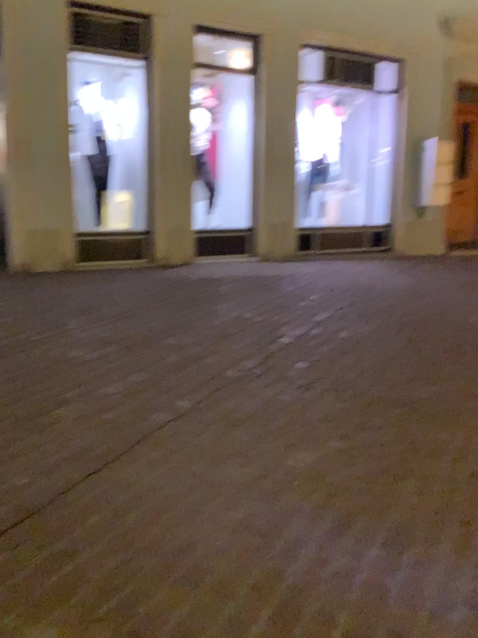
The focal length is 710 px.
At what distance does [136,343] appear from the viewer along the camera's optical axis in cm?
460

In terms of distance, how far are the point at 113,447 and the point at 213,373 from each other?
1175 millimetres

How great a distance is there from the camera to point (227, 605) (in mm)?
2206

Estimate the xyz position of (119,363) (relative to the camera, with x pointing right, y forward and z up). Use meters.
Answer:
(-0.70, 4.21, -0.26)

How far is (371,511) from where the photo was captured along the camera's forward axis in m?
2.89

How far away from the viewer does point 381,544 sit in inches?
105

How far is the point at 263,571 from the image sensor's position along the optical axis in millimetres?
2411

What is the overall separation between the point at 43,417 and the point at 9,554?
1.11 metres

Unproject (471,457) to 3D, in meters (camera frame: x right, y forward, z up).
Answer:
(1.13, 3.47, -0.67)

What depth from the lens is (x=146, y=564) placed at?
7.79ft

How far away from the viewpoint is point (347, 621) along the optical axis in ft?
7.20

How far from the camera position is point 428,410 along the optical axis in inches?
160

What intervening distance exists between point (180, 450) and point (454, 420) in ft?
5.34

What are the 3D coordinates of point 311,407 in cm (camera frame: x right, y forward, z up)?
(39, 392, -48)

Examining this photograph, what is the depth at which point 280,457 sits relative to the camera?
3.26 m
